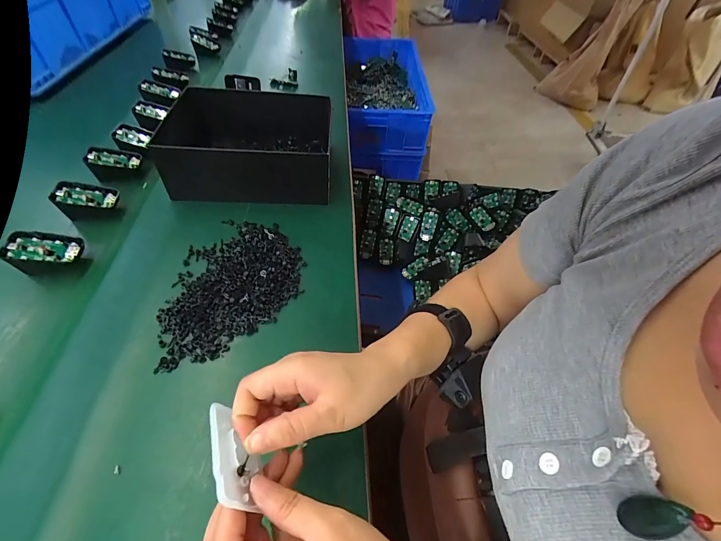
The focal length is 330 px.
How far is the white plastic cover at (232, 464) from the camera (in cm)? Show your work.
Edge pixels: (230, 408), (236, 510)
Actual size ≈ 6.6 cm
Size in pixels = sqrt((236 - 230)^2 + (510 - 408)^2) = 102 px
Depth = focal length * actual size / size in pixels = 330 * 6.6 / 102 = 21.4 cm
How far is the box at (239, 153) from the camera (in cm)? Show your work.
Edge pixels: (149, 144), (330, 151)
Actual size ≈ 28.1 cm
Size in pixels = sqrt((330 - 149)^2 + (151 - 144)^2) = 181 px
Depth = focal length * actual size / size in pixels = 330 * 28.1 / 181 = 51.2 cm
